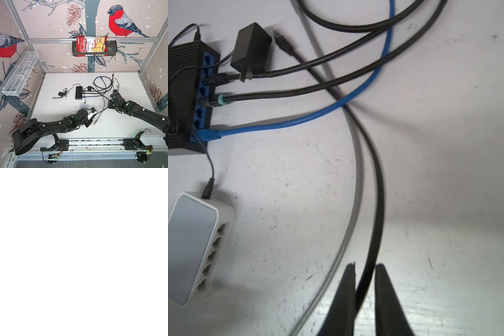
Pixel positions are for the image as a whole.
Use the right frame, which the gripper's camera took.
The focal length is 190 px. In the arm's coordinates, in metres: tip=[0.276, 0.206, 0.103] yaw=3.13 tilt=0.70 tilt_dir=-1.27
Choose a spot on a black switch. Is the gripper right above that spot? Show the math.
Black switch: at (176, 98)
Where the gripper would land: (386, 240)
Offset right in the picture ≈ -0.267 m
Offset up in the picture ≈ 0.159 m
Picture right, in the arm's axes = (cos(yaw), sin(yaw)) = (cos(3.13), sin(3.13)) = (-1.000, 0.012)
Picture up, in the arm's axes = (-sin(yaw), cos(yaw)) = (-0.012, -1.000)
Move = offset right * picture right + offset up * picture up = -0.267 * (-1.000, 0.012) + 0.159 * (-0.012, -1.000) = (0.265, -0.162) m
Target = tip + move = (0.276, 0.206) + (0.265, -0.162) = (0.541, 0.044) m
Length of the move = sqrt(0.265^2 + (-0.162)^2) = 0.311 m
Lined up (within 0.02 m)? 0.311 >= 0.02, so no
